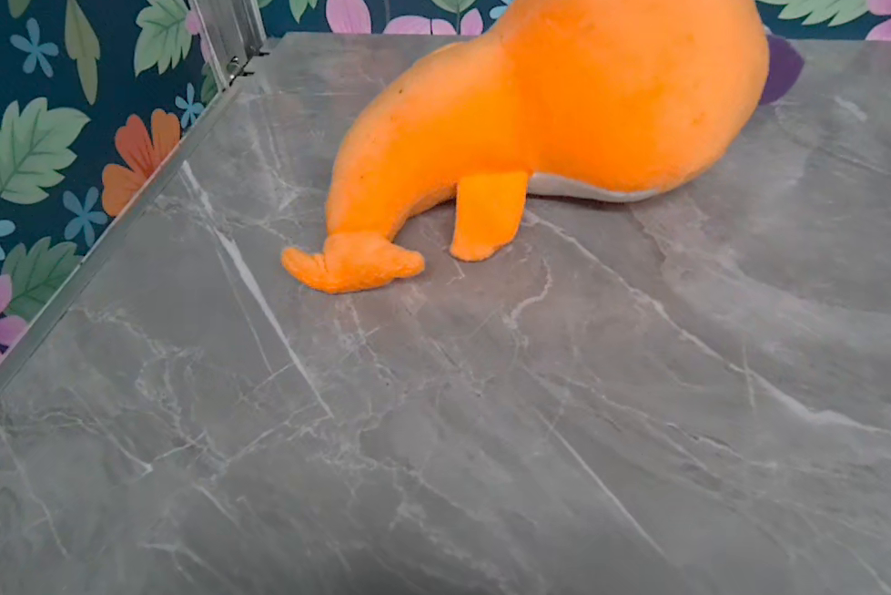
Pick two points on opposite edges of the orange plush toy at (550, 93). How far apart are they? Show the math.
Real span ≈ 18.4 cm
Opposite edges: (332, 175), (758, 16)
Span in pixels = √((758 − 332)² + (175 − 16)²) = 455 px
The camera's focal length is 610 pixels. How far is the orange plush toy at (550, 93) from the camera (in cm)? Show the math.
Distance = focal length × real span / span in pixels = 610 × 18.4 / 455 = 24.7 cm
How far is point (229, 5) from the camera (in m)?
0.459
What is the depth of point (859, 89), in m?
0.345
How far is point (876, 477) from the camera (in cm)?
19.9
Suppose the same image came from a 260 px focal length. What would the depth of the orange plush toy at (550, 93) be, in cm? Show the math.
Distance = focal length × real span / span in pixels = 260 × 18.4 / 455 = 10.5 cm
